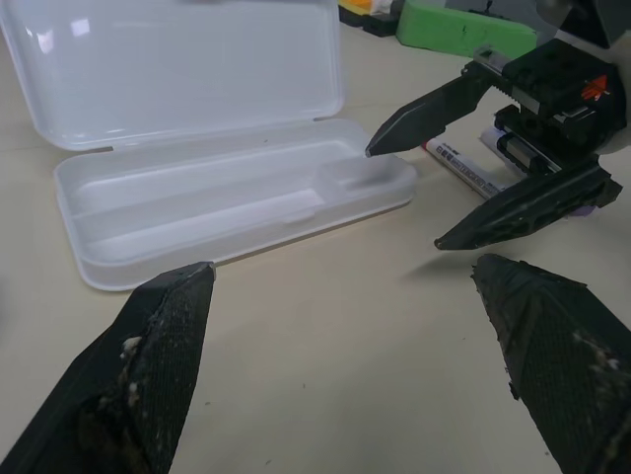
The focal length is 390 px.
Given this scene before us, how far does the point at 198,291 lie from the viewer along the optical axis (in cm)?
8.9

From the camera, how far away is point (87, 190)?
0.705 feet

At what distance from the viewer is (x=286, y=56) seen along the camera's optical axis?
27.1cm

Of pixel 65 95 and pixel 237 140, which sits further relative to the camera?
pixel 237 140

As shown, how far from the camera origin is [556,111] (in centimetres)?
17.9

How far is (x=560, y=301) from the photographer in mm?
70

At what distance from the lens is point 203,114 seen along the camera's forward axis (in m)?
0.248

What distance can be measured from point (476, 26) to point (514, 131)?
17.73 inches

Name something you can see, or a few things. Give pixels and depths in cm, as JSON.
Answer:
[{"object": "slim white-barrelled red marker", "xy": [463, 170], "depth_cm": 28.9}]

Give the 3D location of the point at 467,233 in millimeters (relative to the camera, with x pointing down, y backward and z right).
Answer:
(-4, -170, 66)

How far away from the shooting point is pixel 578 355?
0.211 ft

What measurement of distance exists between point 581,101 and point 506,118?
5.7cm

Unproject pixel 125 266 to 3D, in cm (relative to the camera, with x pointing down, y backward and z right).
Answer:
(1.0, -16.1, -7.8)

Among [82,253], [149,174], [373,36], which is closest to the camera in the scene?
[82,253]

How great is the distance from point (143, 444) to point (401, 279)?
15.8 cm

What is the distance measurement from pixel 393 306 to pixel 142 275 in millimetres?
115

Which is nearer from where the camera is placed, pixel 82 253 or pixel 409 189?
pixel 82 253

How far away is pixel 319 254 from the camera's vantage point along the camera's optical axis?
208 millimetres
